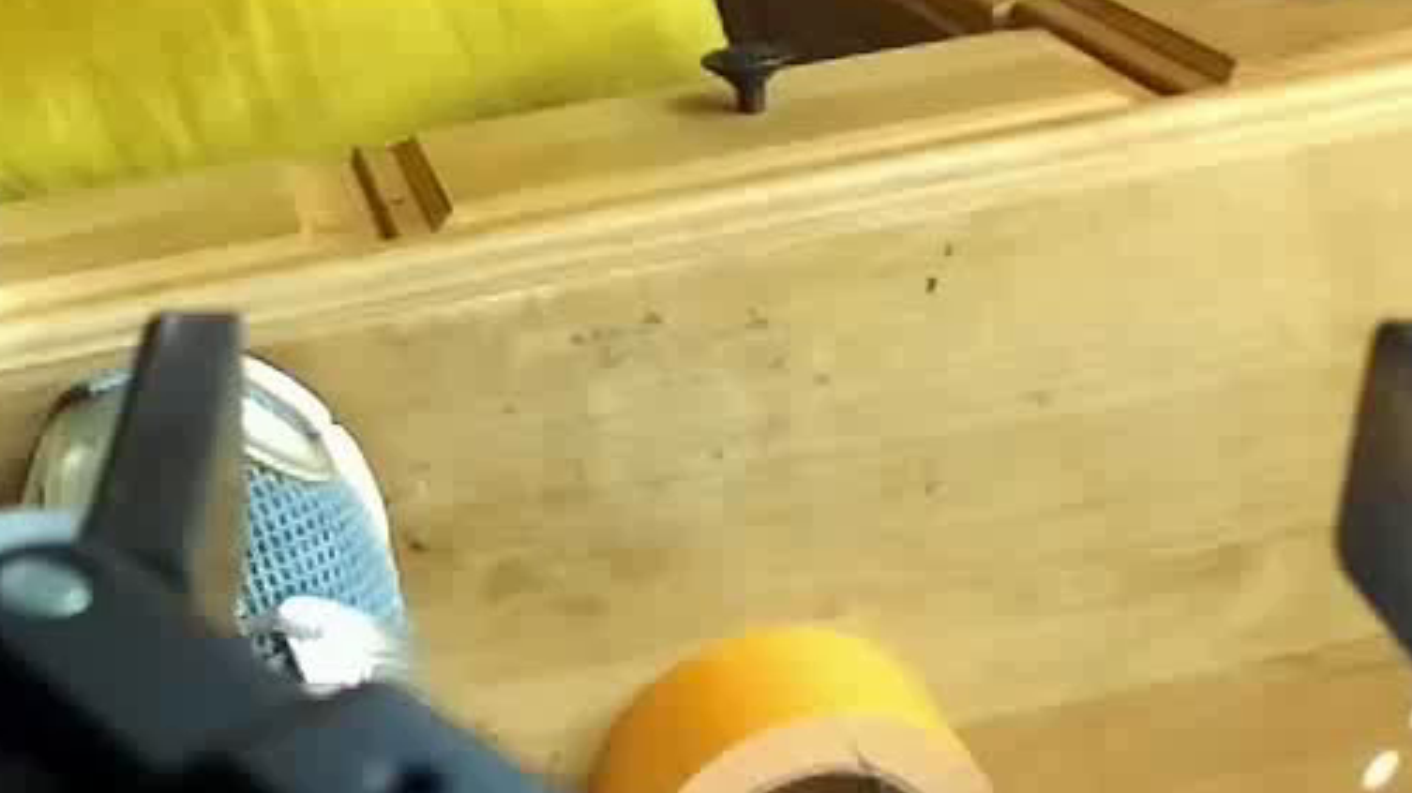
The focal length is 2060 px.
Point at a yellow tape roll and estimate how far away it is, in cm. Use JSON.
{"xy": [791, 710], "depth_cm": 60.7}
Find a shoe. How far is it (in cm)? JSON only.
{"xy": [316, 555], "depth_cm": 54.9}
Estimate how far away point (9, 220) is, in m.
0.68
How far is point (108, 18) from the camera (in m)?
0.77
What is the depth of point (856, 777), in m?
0.65
